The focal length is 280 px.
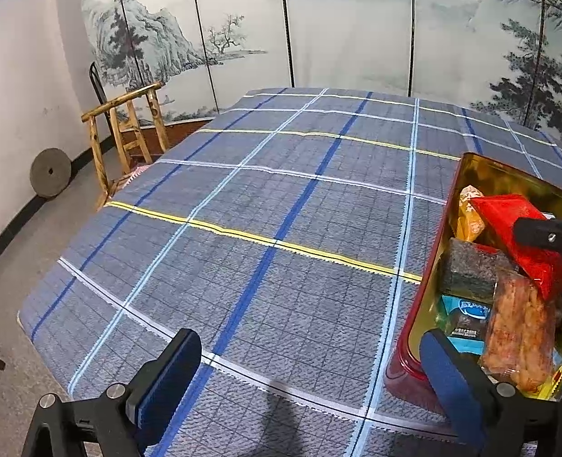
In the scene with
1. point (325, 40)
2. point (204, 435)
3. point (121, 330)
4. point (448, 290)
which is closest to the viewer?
point (204, 435)

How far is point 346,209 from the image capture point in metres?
0.259

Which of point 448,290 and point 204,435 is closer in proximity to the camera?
point 204,435

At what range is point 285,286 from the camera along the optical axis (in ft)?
0.677

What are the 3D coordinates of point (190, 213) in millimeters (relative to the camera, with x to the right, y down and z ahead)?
(-98, -17, 292)

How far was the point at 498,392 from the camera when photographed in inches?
2.07

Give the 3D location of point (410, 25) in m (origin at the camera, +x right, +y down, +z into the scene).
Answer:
(0.437, -0.758, 0.742)

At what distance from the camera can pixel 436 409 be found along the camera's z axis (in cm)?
11.5

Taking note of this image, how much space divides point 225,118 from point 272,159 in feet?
0.742

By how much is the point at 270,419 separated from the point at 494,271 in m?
0.177

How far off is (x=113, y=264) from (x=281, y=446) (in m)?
0.235

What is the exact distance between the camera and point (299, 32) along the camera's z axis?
942 millimetres

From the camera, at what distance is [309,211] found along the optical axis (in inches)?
10.43

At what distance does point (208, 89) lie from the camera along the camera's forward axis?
134.8cm

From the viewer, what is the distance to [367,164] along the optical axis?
31.8 centimetres

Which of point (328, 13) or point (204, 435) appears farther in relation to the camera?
point (328, 13)

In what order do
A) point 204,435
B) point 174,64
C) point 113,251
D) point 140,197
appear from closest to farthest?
point 204,435 < point 113,251 < point 140,197 < point 174,64

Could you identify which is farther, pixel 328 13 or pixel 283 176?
pixel 328 13

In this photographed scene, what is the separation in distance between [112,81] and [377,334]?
6.960 ft

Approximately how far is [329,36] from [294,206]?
99.1 cm

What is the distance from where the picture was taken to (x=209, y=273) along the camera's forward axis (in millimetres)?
226

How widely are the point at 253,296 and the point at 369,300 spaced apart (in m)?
0.085

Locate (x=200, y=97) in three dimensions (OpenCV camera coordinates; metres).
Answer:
(-0.458, -0.733, 1.400)
